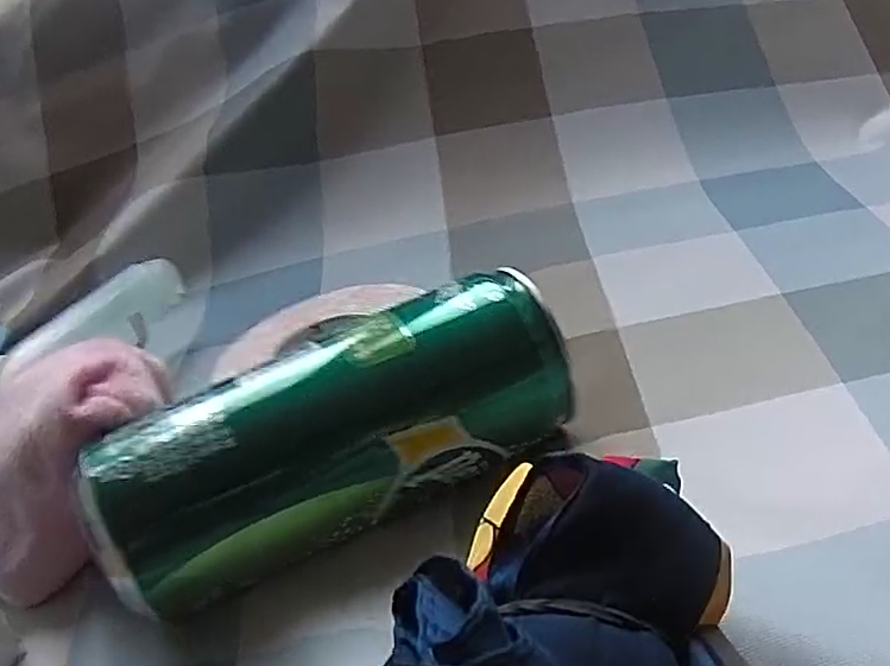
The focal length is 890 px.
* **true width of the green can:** 5.2 cm
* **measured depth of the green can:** 21.3 cm
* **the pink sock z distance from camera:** 22.8 cm
